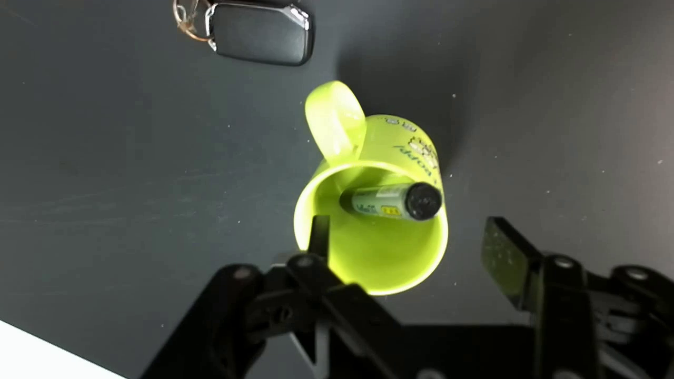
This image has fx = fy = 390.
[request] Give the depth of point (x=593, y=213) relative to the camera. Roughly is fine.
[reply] around 11 inches
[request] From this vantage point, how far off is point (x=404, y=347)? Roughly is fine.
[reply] around 3 inches
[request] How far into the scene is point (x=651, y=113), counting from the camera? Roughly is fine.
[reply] around 10 inches
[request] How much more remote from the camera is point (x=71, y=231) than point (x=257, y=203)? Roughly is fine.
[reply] around 2 inches
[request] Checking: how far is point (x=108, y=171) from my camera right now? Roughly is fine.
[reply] around 14 inches
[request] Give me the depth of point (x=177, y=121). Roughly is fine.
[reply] around 12 inches
